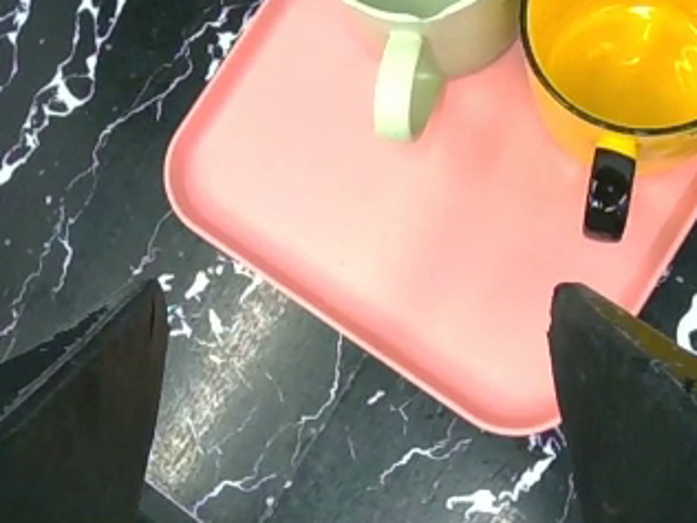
(1) What's the range from the camera to point <51, 332>? Tell me briefly.
Solution: The camera sees point <51, 332> at a depth of 0.426m.
(2) Camera-to-pink tray near <402, 272> range? Tell me briefly.
Solution: The depth of the pink tray near <402, 272> is 0.388m.
(3) Point <241, 422> — depth? Answer in a sentence.
Solution: From where the picture was taken, point <241, 422> is about 0.400m away.
(4) Can you see whether point <5, 327> or point <519, 499> is farther from the camera? Answer in a sentence.
Solution: When point <5, 327> and point <519, 499> are compared by camera distance, the farther is point <5, 327>.
(5) What depth does the camera see point <267, 1> at? Tell me briefly.
Solution: Point <267, 1> lies at roughly 0.407m from the camera.
(6) Depth to point <391, 217>, please. Tell me briefly.
Solution: Measured from the camera, point <391, 217> is 0.392m away.
(7) Depth reading at point <499, 197>? Tell me briefly.
Solution: The camera's distance to point <499, 197> comes out to 0.382m.
